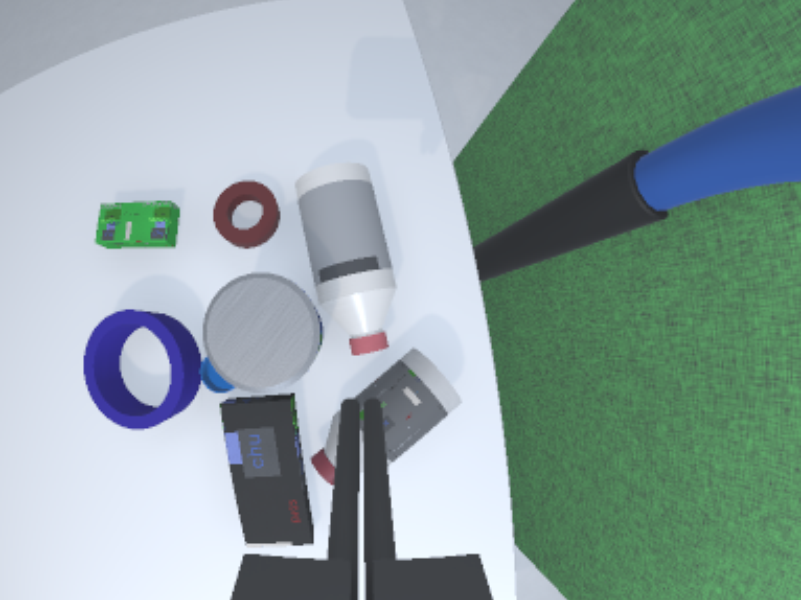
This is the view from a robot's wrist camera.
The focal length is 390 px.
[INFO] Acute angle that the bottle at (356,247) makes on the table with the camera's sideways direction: 77 degrees
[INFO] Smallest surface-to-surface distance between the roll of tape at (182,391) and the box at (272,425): 2.9 centimetres
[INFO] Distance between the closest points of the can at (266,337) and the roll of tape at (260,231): 4.3 centimetres
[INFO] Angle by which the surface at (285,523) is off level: 0 degrees
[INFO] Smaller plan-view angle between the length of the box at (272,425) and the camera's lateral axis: 84 degrees
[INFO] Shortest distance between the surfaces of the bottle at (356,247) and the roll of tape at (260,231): 2.0 centimetres
